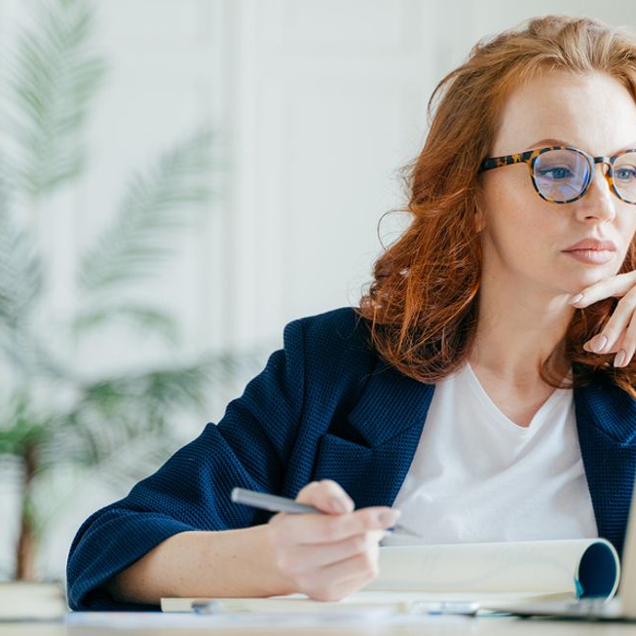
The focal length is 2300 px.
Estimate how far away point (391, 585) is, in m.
1.735
